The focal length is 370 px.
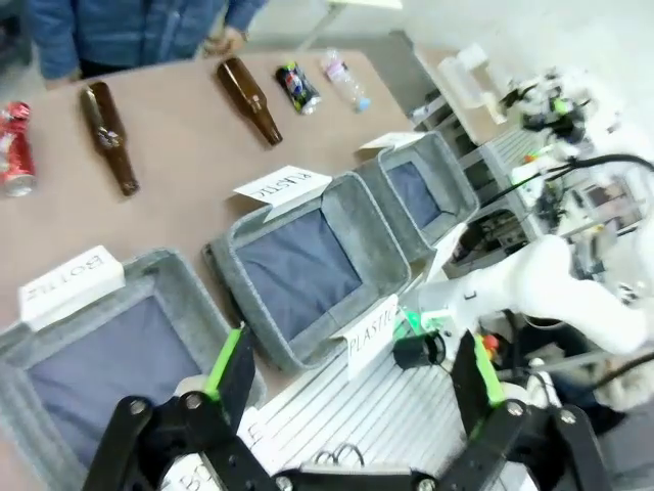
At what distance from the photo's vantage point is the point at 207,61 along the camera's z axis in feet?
1.879

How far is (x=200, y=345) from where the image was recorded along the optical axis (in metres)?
0.392

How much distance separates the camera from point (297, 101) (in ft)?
2.055

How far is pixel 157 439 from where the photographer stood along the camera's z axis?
8.7 cm

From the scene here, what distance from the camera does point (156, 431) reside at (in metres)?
0.086
